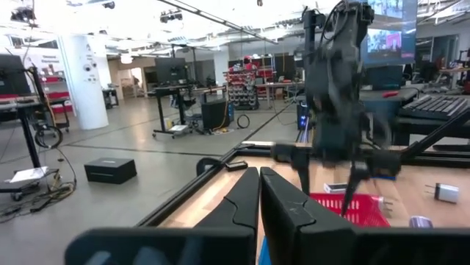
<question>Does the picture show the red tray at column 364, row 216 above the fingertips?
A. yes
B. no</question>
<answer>B</answer>
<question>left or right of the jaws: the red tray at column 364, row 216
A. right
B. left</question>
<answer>A</answer>
